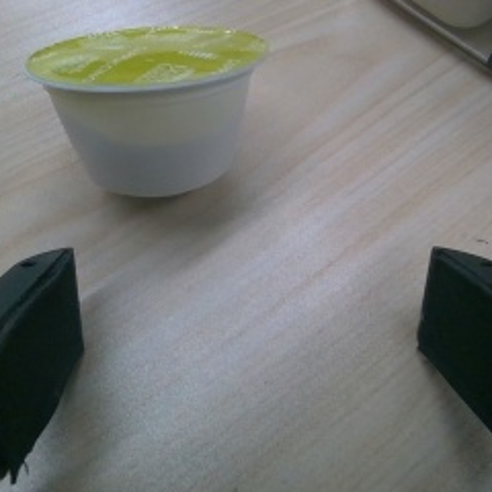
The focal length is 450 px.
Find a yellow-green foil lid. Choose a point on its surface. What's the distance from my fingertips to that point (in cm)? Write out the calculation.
Where the fingertips would meet: at (247, 271), depth: about 11.2 cm
Yellow-green foil lid: at (136, 58), depth: about 9.4 cm
Ahead = object depth - fingertip depth = 9.4 - 11.2 = -1.8 cm
Right of the fingertips: about -2.5 cm
Down from the fingertips: about -4.7 cm
Straight-line distance = sqrt(ahead^2 + right^2 + down^2) = sqrt((-1.8)^2 + (-2.5)^2 + (-4.7)^2) = 5.6 cm
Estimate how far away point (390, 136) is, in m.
0.13
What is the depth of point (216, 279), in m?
0.11
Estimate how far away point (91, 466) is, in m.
0.09
